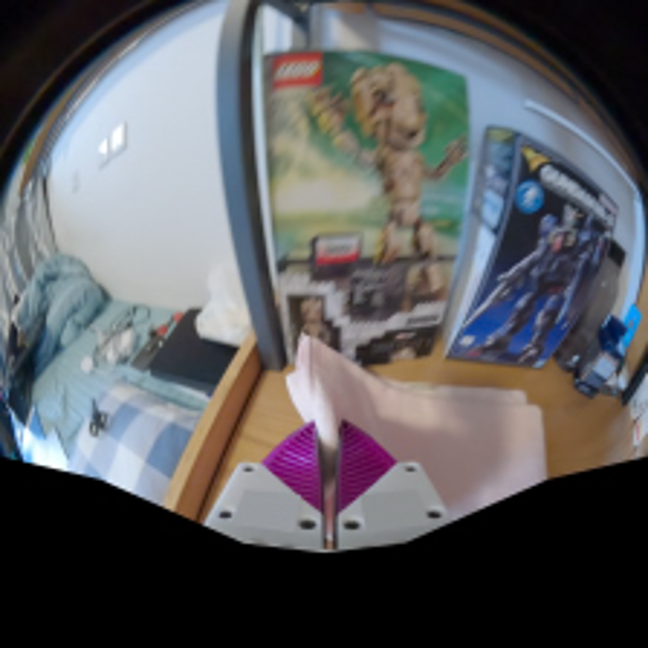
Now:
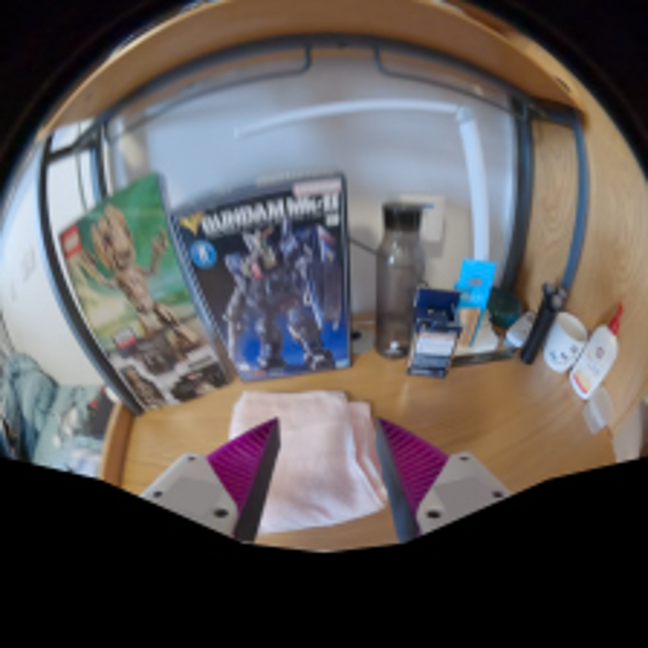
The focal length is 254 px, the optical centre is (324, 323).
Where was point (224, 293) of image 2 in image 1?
[520, 250]
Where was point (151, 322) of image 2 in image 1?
[399, 242]
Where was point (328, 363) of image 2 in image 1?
[532, 359]
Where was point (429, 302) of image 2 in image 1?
[611, 329]
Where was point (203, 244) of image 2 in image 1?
[536, 188]
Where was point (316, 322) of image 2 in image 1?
[558, 316]
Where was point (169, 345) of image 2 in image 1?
[403, 284]
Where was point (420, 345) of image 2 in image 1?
[598, 364]
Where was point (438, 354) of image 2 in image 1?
[602, 376]
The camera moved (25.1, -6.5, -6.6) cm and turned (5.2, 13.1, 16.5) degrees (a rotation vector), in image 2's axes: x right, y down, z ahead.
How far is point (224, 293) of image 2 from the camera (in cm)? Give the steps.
Match in image 1: (520, 250)
Lens distortion: too large to triangulate
Depth ≈ 30.0 cm
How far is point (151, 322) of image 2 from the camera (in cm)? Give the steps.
Match in image 1: (399, 242)
Lens distortion: too large to triangulate
Depth ≈ 31.0 cm
